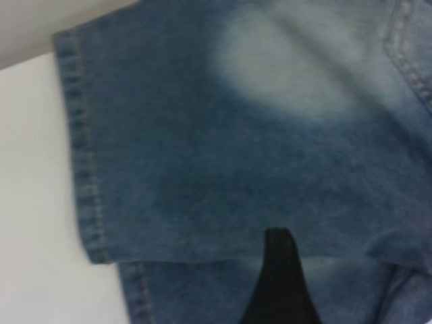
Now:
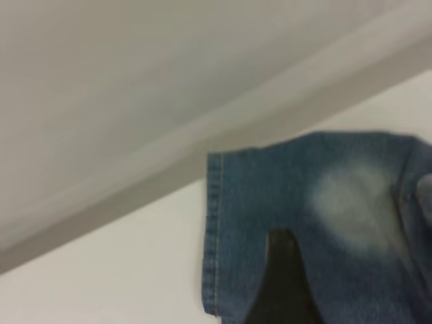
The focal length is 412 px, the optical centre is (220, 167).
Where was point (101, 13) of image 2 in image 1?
out of view
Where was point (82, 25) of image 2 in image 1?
out of view
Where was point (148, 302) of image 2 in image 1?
out of view
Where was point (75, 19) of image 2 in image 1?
out of view
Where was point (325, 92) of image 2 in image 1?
out of view
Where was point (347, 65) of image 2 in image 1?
out of view
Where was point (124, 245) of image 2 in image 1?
out of view
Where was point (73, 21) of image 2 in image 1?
out of view
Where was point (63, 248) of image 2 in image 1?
out of view
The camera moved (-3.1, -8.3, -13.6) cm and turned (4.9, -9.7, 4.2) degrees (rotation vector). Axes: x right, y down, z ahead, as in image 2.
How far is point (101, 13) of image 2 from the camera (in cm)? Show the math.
In image 1: out of view, so can't triangulate
Estimated depth: about 31.4 cm
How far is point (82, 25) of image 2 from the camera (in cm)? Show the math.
In image 1: out of view, so can't triangulate
Estimated depth: about 31.5 cm
